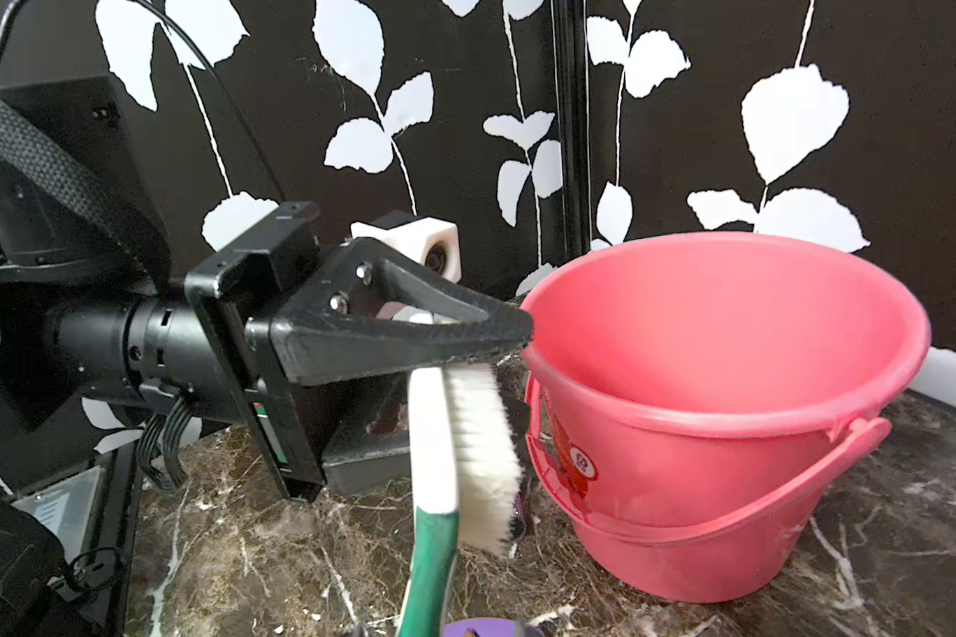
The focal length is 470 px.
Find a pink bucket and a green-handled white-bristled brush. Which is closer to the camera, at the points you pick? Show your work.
Pink bucket: pixel (724, 354), depth ≈ 36.3 cm
Green-handled white-bristled brush: pixel (462, 455), depth ≈ 12.7 cm
Depths: 12.7 < 36.3
Closer to the camera: green-handled white-bristled brush
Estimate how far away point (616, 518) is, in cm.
29.9
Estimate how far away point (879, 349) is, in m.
0.25
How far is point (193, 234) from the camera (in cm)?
57.7
